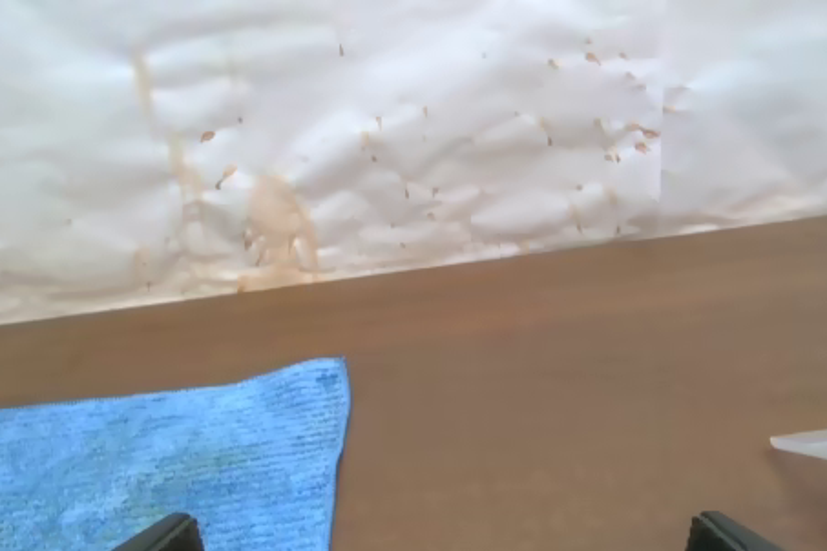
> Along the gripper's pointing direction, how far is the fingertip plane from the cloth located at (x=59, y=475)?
8 in
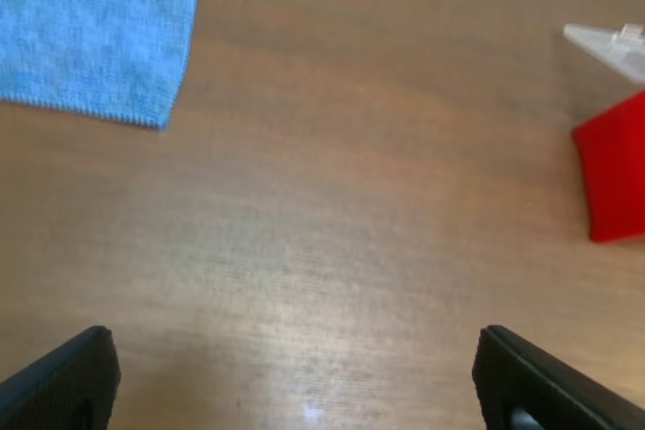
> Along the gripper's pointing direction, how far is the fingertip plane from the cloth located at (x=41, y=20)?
7 in
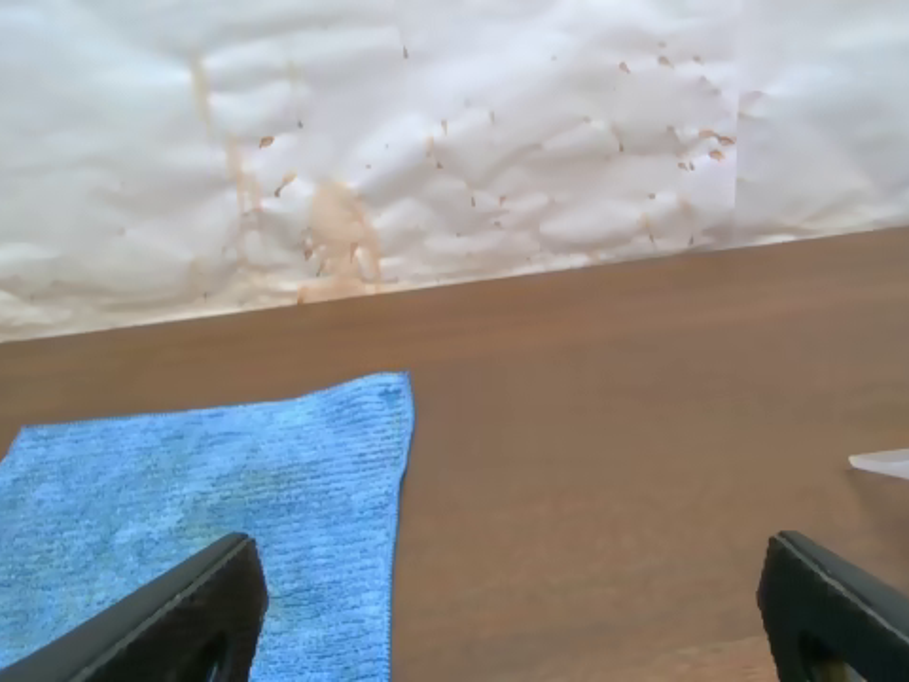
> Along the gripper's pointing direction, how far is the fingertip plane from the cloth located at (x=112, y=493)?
8 in
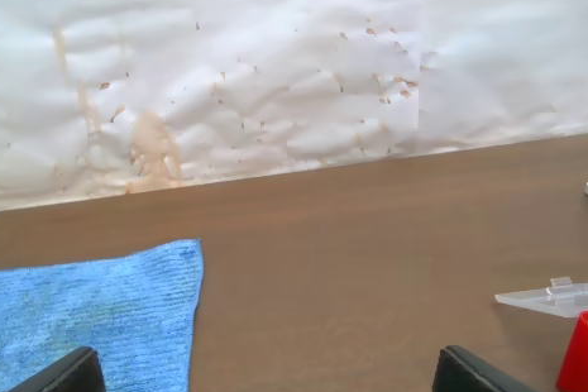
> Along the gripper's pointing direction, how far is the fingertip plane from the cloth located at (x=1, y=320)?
8 in
